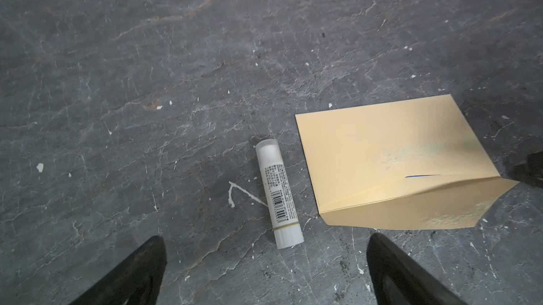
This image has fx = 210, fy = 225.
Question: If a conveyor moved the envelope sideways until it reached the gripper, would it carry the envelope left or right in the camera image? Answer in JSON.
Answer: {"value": "left"}

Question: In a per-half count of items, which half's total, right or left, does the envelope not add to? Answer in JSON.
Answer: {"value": "left"}

